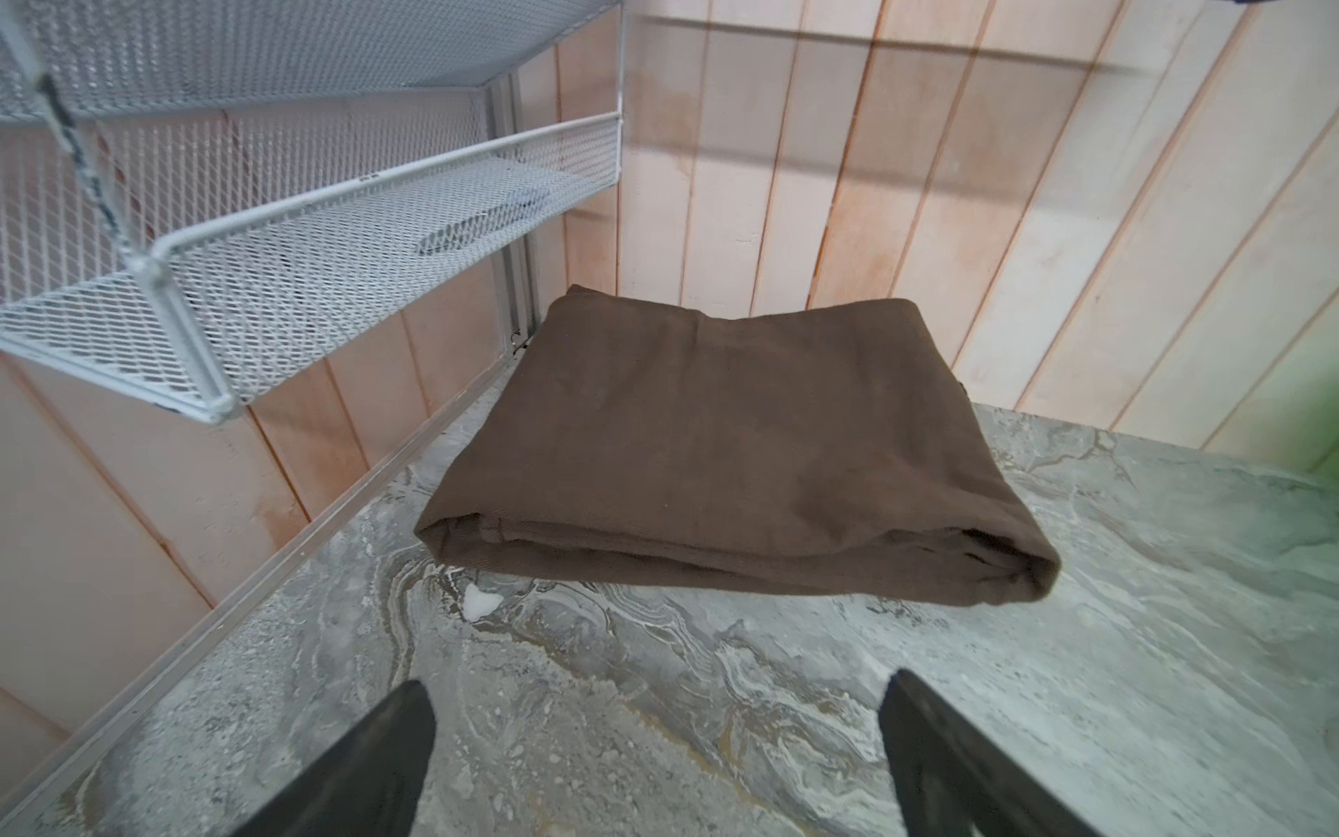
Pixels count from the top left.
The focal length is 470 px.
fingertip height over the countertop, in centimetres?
Approx. 12.2 cm.
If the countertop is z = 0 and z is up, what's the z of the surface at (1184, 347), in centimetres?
Approx. 6.4 cm.
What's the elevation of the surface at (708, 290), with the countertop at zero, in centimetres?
Approx. 4.5 cm.
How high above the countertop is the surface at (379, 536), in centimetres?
Approx. 0.0 cm.
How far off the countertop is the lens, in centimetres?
Approx. 22.0 cm.
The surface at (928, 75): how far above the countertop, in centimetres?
Approx. 21.2 cm.
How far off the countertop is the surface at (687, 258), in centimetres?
Approx. 7.0 cm.
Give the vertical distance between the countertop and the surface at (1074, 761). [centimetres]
Approx. 0.0 cm.
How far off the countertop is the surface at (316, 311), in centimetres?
Approx. 14.4 cm.
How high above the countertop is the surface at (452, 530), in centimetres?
Approx. 1.9 cm.
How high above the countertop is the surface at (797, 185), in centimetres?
Approx. 13.7 cm.
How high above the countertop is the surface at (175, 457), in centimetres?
Approx. 4.5 cm.
